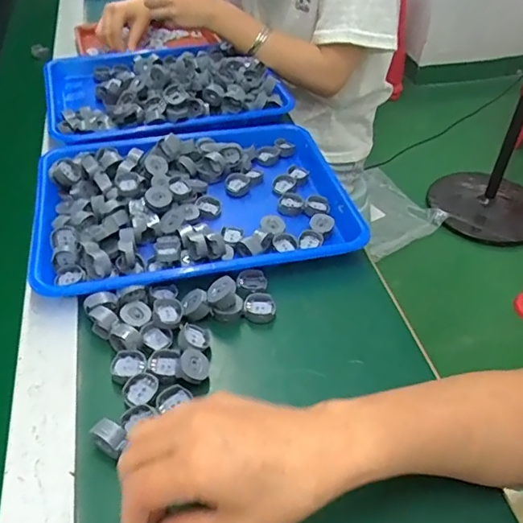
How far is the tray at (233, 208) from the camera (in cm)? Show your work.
Edges: (28, 278), (368, 226)
True size ≈ 38.6 cm
Size in pixels = sqrt((368 - 28)^2 + (278 - 226)^2) = 344 px
Focal length ≈ 510 px
Distance = focal length * true size / size in pixels = 510 * 38.6 / 344 = 57.2 cm
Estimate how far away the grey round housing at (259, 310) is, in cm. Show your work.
Edges: (243, 308), (276, 308)
True size ≈ 3.1 cm
Size in pixels = 276 - 243 = 33 px
Distance = focal length * true size / size in pixels = 510 * 3.1 / 33 = 47.9 cm
